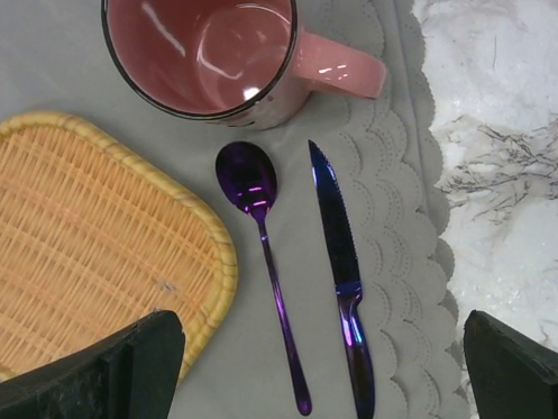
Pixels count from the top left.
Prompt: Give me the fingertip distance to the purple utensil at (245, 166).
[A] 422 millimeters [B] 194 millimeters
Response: [B]

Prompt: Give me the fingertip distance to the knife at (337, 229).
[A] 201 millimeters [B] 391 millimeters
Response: [A]

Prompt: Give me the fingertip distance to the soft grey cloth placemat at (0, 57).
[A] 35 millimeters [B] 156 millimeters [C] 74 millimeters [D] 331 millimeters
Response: [D]

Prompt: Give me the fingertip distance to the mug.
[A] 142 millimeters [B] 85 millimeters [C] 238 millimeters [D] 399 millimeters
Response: [C]

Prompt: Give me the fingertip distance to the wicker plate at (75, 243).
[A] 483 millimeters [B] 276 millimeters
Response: [B]

